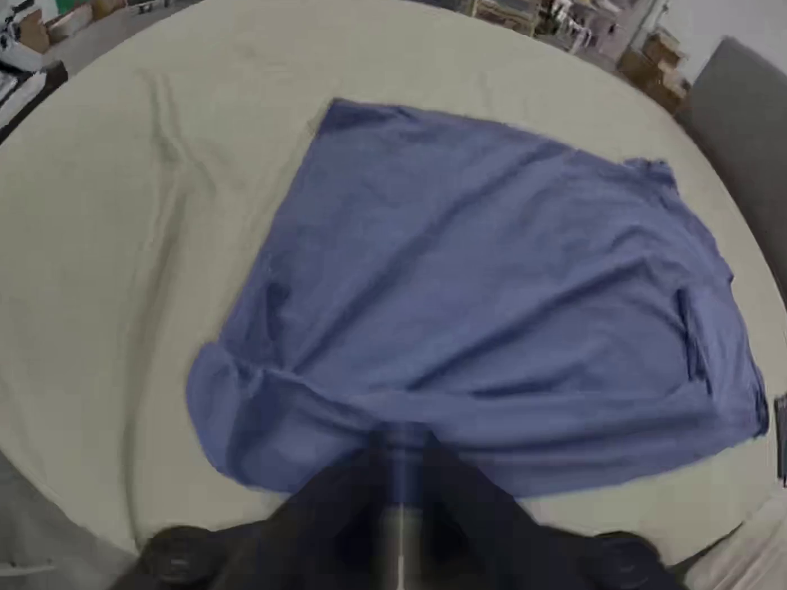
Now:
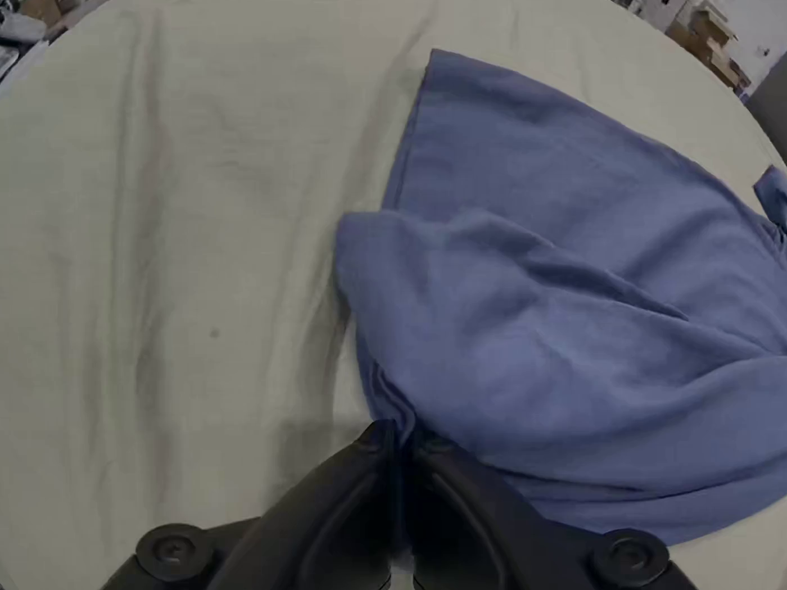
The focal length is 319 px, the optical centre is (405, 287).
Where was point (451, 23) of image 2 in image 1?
[363, 83]
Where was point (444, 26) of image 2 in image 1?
[358, 79]
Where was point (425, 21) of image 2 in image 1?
[346, 84]
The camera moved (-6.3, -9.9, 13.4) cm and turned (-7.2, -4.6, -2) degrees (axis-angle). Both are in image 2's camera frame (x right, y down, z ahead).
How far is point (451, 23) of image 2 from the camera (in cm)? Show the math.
In image 1: (363, 83)
Lens distortion: too large to triangulate
Estimated depth ≈ 23.8 cm
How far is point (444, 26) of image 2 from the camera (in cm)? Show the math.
In image 1: (358, 79)
Lens distortion: too large to triangulate
Estimated depth ≈ 23.4 cm
